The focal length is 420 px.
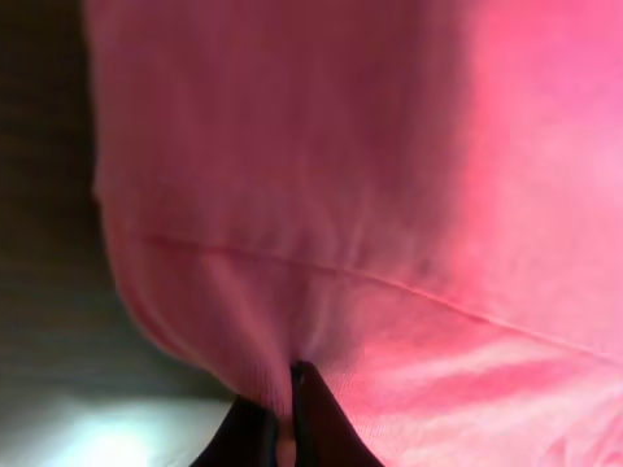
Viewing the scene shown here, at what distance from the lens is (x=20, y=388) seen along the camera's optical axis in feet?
0.236

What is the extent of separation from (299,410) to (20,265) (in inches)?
2.05

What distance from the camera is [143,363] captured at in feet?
0.263

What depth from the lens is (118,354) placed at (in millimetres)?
77

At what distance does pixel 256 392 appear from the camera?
75 millimetres

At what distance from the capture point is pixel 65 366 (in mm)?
74

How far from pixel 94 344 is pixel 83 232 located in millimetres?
21

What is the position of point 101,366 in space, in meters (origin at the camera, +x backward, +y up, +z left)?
(-0.077, -0.025, 0.039)

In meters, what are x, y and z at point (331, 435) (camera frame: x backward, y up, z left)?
(-0.061, -0.029, -0.003)

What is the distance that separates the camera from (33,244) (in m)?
0.066

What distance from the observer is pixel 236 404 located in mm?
71

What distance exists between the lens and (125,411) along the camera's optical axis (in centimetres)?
8.2
